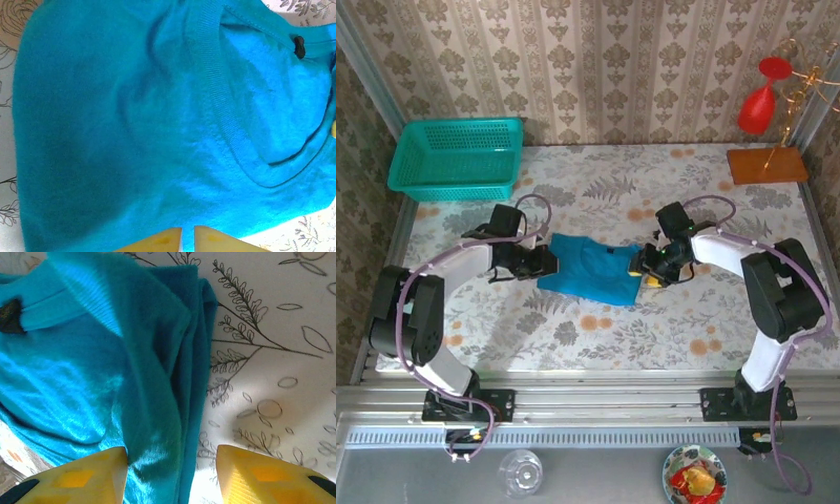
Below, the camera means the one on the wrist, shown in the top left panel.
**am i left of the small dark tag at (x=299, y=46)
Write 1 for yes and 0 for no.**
1

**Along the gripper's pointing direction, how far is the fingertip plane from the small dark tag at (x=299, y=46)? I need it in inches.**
About 4.4in

